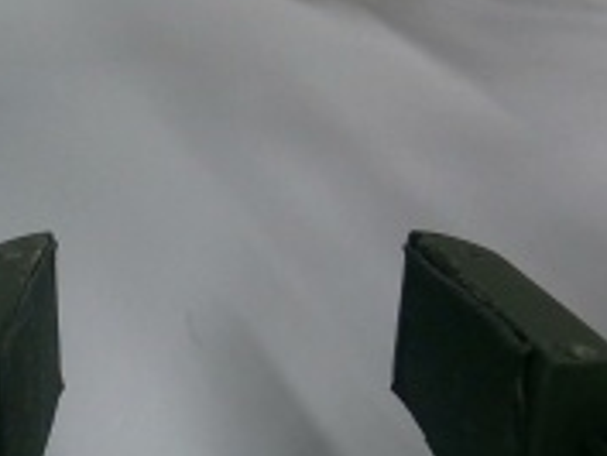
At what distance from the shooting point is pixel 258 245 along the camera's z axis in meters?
0.176

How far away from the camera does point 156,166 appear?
19.3 centimetres

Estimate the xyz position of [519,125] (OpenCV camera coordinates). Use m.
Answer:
(0.051, -0.024, 0.191)

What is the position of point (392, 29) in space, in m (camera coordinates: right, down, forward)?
(0.023, -0.055, 0.215)

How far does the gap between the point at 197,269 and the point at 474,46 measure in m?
0.096

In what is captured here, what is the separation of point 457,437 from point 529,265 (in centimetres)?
8.2

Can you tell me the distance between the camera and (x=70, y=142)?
20.0 cm

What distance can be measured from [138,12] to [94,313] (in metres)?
0.106

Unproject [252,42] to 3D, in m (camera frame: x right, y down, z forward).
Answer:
(-0.016, -0.053, 0.216)

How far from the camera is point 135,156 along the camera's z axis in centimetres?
19.5

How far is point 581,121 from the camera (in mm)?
190

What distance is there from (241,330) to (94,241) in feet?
0.151

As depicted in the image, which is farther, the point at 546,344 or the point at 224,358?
the point at 224,358

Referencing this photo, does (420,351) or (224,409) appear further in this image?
(224,409)

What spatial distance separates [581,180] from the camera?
180 millimetres

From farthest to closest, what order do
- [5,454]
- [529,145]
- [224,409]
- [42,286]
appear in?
[529,145] > [224,409] > [42,286] > [5,454]

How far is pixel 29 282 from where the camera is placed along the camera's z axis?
8.7 centimetres

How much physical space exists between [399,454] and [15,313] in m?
0.089

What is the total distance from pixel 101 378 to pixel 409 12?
0.132 meters

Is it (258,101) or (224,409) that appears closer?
(224,409)

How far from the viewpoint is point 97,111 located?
8.12 inches

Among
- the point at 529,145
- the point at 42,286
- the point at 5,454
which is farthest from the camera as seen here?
the point at 529,145

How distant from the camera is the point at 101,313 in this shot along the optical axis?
0.550 feet
